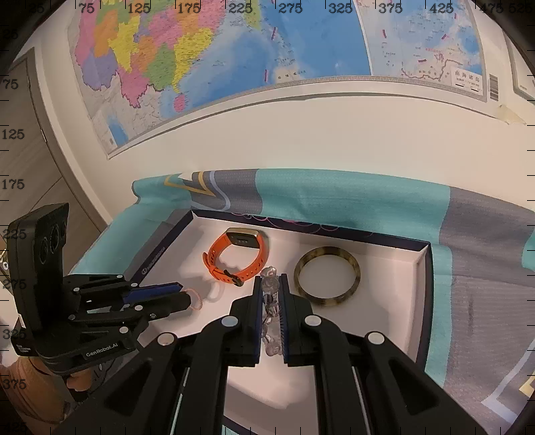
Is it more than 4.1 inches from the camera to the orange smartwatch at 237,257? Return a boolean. true
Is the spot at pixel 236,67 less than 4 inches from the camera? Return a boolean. false
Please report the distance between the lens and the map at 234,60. ~7.2 inches
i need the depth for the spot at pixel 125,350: ~3.8 inches
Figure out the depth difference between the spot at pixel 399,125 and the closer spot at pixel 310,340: ~3.6 inches
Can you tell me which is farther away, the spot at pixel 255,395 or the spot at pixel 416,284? the spot at pixel 416,284
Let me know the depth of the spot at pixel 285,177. ~10.3 inches
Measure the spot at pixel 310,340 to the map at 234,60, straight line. ~11.0 inches
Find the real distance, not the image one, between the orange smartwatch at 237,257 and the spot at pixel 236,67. ~9.2 inches
